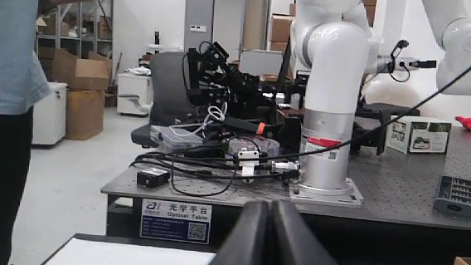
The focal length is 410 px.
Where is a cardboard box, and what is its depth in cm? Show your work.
Pixel: (85, 105)
Edge pixels: (84, 140), (86, 91)
Apparent span = √((86 - 84)² + (140 - 91)²) = 49 px
True span ≈ 45.2 cm
Distance from the camera = focal length × true span / apparent span = 410 × 45.2 / 49 = 378.2 cm
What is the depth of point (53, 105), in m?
3.375
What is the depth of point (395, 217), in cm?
67.6
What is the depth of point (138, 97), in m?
4.787
